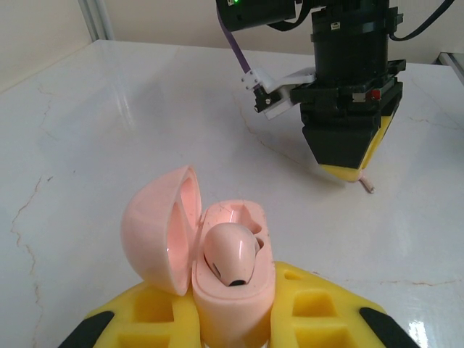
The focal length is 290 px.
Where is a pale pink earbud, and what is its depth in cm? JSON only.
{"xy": [230, 246], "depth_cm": 6.5}
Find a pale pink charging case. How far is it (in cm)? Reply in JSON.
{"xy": [164, 228], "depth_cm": 6.1}
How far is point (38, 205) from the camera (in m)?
0.279
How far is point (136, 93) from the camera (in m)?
0.445
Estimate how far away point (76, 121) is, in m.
0.391
